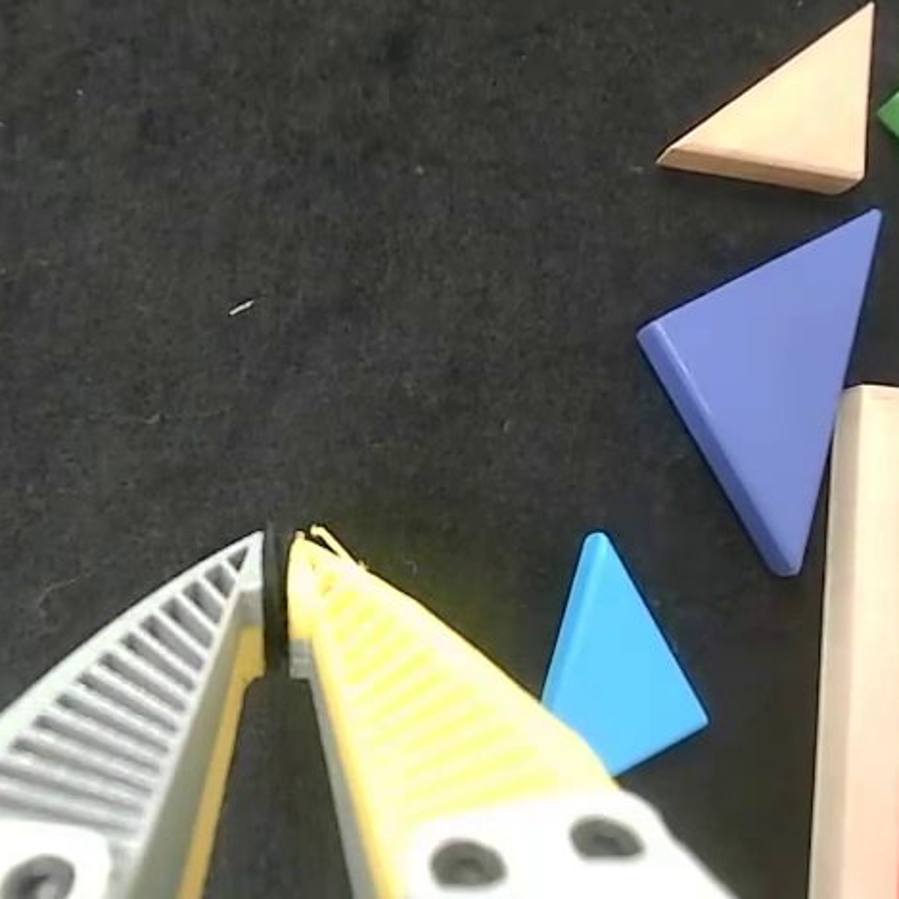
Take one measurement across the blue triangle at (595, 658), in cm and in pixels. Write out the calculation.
Actual size ≈ 2.1 cm
Opposite edges: (542, 689), (657, 624)
Size in pixels = √((657 − 542)² + (689 − 624)²) = 132 px
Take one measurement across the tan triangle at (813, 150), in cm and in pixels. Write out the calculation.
Actual size ≈ 2.5 cm
Opposite edges: (763, 79), (842, 190)
Size in pixels = √((842 − 763)² + (190 − 79)²) = 136 px
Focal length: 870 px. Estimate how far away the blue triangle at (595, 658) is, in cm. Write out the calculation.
Depth = focal length × actual size ÷ size in pixels = 870 × 2.1 ÷ 132 = 13.8 cm
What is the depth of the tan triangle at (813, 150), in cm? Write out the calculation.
Depth = focal length × actual size ÷ size in pixels = 870 × 2.5 ÷ 136 = 16.0 cm
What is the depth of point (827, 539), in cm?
15.1
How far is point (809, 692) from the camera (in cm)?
14.7
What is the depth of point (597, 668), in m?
0.139
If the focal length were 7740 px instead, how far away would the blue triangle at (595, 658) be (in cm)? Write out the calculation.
Depth = focal length × actual size ÷ size in pixels = 7740 × 2.1 ÷ 132 = 123.1 cm
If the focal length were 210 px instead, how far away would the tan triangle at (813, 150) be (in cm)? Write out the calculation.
Depth = focal length × actual size ÷ size in pixels = 210 × 2.5 ÷ 136 = 3.9 cm
